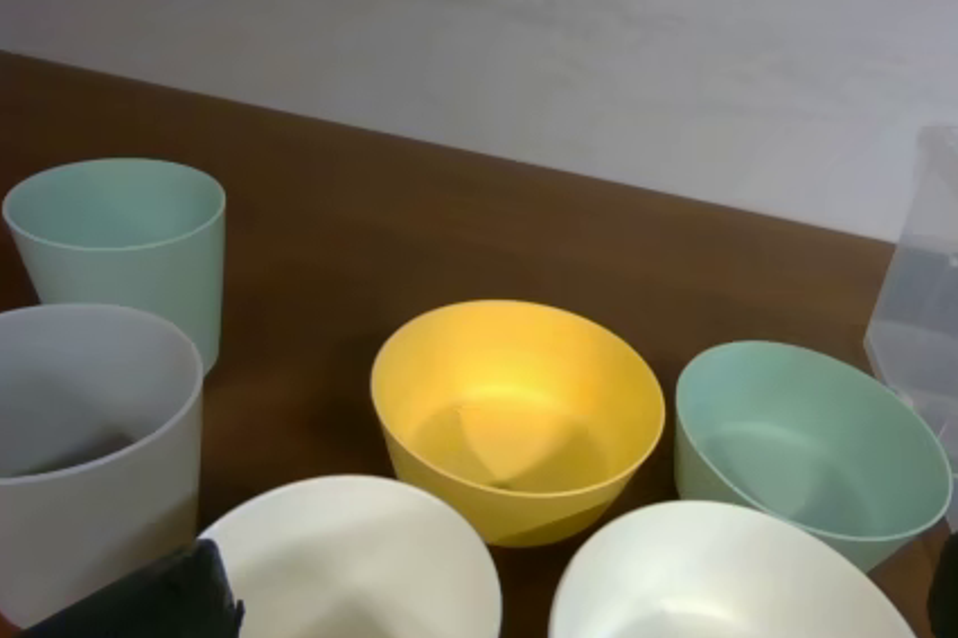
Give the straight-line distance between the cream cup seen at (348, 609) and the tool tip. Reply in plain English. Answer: The gap between the jaw tips and the cream cup seen at (348, 609) is about 14.9 cm.
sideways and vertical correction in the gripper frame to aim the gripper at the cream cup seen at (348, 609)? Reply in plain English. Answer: In the gripper's own frame, pointing the fingers straight at the cream cup seen at (348, 609) calls for a shift of 7.1 cm left and 10.0 cm down.
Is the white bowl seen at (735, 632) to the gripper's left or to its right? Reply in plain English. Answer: To grasp the white bowl seen at (735, 632), the jaws have to slide right.
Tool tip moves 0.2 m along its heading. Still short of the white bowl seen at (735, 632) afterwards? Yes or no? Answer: No
